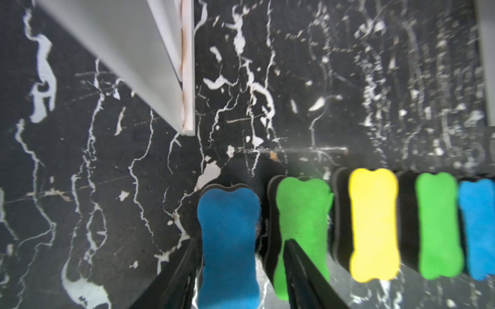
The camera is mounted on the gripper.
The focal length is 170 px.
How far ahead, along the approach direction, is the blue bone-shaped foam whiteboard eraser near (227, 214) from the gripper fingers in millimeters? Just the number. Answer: 13
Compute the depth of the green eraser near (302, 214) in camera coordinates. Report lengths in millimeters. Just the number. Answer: 110
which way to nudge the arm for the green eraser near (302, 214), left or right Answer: right
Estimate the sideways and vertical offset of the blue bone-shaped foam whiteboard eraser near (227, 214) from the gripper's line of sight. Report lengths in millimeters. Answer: left 9 and up 11
